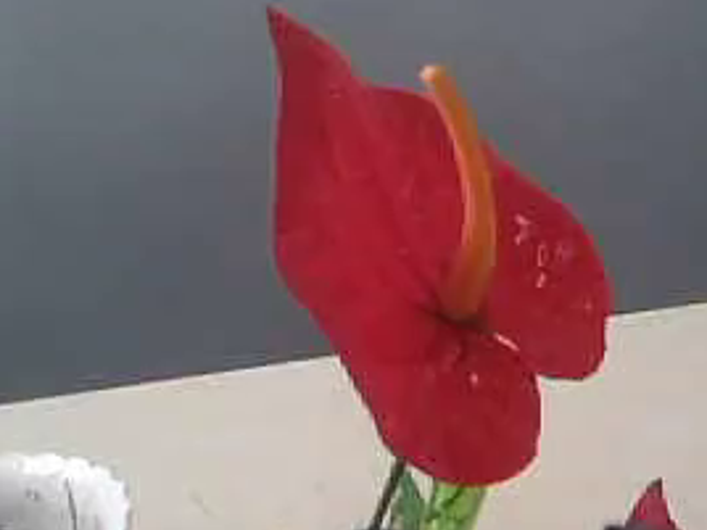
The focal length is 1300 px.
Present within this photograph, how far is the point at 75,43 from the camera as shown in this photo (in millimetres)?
1001

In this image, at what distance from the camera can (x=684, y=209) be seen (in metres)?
1.014

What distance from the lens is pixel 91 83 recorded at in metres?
1.012

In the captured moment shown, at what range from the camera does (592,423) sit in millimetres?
594

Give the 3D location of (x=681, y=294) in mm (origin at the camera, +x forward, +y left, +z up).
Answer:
(1046, -269, -24)

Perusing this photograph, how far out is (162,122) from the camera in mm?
1020

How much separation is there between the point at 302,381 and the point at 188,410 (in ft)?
0.192

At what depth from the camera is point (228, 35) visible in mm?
988

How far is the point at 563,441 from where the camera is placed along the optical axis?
0.584 metres

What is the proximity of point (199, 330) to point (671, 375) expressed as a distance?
546mm

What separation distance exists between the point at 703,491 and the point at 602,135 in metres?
0.511

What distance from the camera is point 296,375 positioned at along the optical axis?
69.2cm

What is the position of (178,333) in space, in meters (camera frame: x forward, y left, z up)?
(1.095, 0.142, -0.056)

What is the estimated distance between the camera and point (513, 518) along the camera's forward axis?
533 mm

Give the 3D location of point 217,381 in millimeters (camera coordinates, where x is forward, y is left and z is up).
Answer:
(702, 71, -61)
